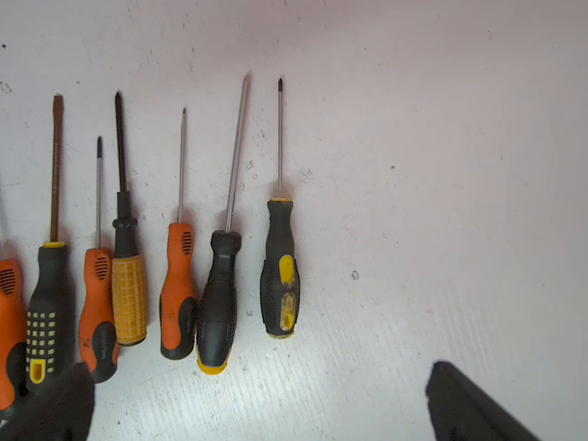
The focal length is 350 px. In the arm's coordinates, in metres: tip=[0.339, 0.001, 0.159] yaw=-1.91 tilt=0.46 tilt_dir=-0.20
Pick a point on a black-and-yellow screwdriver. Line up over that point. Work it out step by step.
Black-and-yellow screwdriver: pixel (279, 269)
Going straight down, the gripper lands at: (285, 267)
Gap right in the image ≈ -0.004 m
Gap up in the image ≈ -0.001 m
Image right, in the arm's axes = (cos(yaw), sin(yaw)) = (cos(-1.91), sin(-1.91)) = (-0.333, -0.943)
Image up, in the arm's axes = (-sin(yaw), cos(yaw)) = (0.943, -0.333)
Move = gap right × image right + gap up × image up = -0.004 × (-0.333, -0.943) + (-0.001) × (0.943, -0.333) = (0.000, 0.004) m
Goal = tip + move = (0.339, 0.001) + (0.000, 0.004) = (0.339, 0.005) m
Distance to move = √(0.000² + 0.004²) = 0.004 m
Lined up already (within 0.02 m)? 0.004 < 0.02, so yes
